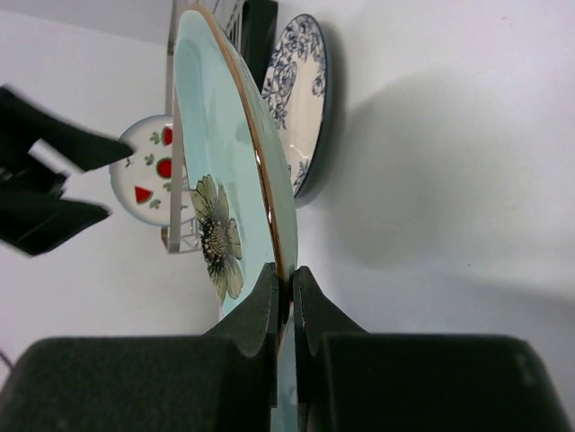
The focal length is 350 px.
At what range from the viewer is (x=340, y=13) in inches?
14.00

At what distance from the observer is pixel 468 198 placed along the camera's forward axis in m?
0.20

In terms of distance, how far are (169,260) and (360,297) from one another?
2.279 feet

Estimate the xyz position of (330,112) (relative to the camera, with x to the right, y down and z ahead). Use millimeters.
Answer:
(36, -107, 350)

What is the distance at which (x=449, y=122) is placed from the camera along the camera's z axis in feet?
0.72

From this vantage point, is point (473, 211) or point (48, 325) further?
point (48, 325)

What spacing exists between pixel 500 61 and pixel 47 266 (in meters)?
0.92

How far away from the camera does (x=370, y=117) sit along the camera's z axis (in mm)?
299

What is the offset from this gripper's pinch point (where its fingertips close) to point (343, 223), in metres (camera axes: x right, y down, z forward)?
(0.049, -0.018, 0.184)

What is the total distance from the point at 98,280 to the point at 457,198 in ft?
2.77

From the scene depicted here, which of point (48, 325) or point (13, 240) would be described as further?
point (48, 325)

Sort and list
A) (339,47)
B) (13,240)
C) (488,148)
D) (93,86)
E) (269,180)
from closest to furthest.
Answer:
1. (269,180)
2. (488,148)
3. (13,240)
4. (339,47)
5. (93,86)

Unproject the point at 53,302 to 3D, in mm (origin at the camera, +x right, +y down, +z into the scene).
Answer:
(-542, 186, 788)

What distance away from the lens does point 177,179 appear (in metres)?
0.46

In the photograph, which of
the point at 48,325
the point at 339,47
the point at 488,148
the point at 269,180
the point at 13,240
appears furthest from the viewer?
the point at 48,325

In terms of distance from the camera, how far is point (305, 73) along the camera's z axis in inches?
16.08

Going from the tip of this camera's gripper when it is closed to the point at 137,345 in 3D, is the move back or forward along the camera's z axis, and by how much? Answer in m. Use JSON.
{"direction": "back", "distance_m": 0.115}

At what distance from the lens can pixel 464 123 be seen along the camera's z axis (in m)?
0.21

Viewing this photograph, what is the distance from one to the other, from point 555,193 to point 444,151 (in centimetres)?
7.4

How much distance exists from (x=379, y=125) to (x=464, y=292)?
5.85 inches

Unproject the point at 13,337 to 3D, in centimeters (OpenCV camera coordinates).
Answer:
(-61.0, 25.3, 75.8)

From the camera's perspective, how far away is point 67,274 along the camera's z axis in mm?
801

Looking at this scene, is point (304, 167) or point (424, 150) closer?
point (424, 150)

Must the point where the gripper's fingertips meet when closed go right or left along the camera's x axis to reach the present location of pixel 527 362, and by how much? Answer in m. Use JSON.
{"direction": "right", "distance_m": 0.025}

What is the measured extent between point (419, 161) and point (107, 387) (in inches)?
9.51

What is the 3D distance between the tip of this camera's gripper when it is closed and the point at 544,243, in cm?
12.1

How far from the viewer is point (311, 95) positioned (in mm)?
393
